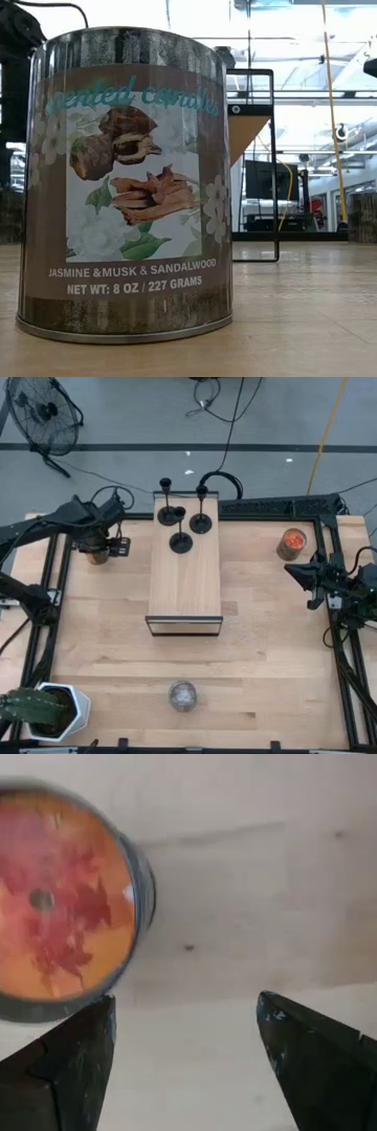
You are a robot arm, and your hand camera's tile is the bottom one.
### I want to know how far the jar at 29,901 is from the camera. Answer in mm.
112 millimetres or so.

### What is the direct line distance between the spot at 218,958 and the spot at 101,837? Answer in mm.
My estimate is 113 millimetres.

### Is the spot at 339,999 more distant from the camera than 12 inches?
No.

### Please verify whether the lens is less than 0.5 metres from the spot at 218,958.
Yes.

